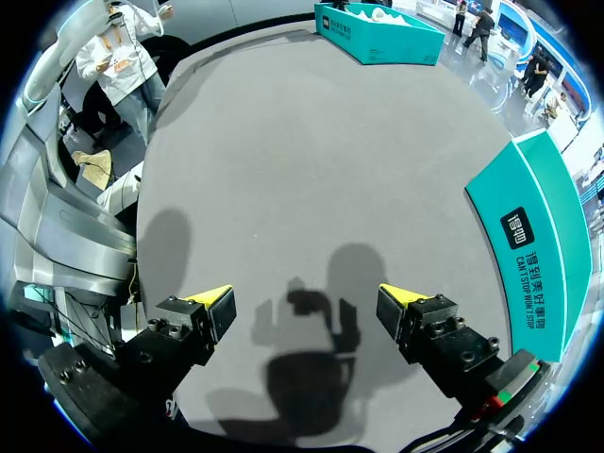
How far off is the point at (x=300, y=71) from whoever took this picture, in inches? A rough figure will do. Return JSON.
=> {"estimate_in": 16}
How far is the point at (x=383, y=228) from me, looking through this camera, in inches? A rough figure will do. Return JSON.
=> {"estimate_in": 10}
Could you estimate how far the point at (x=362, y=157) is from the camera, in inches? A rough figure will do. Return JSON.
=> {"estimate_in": 12}
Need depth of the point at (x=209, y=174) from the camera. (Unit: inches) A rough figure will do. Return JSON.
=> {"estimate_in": 13}
